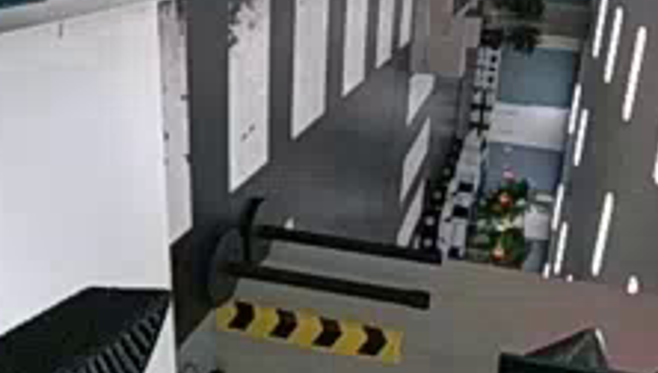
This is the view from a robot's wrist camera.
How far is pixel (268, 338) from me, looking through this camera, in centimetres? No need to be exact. 279 centimetres
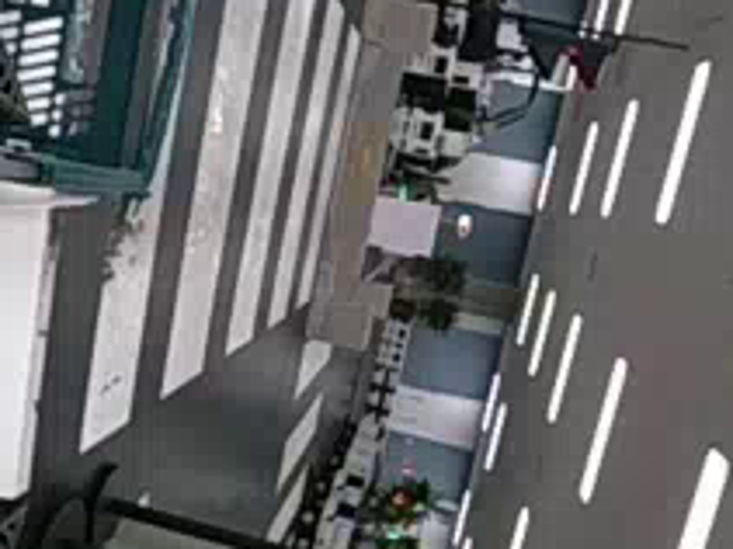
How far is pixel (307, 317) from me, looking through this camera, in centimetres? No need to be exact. 663 centimetres
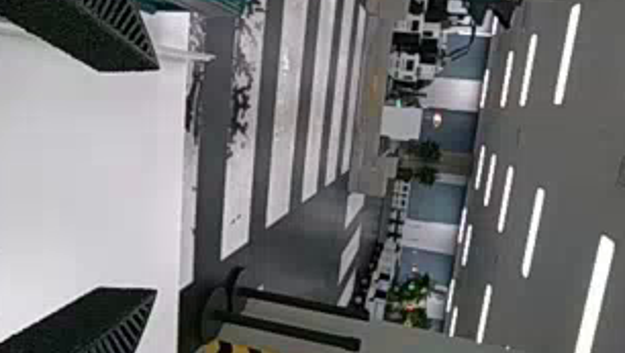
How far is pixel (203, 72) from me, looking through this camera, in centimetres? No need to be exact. 214 centimetres
